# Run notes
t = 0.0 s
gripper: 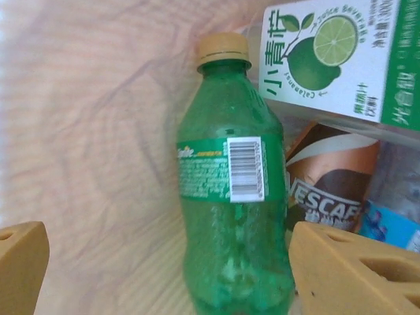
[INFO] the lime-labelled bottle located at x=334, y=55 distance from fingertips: 11.1 cm
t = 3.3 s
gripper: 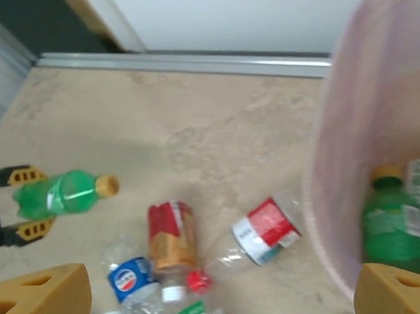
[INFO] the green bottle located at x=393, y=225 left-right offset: 16.2 cm to the right
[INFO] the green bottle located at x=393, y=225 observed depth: 34.6 cm
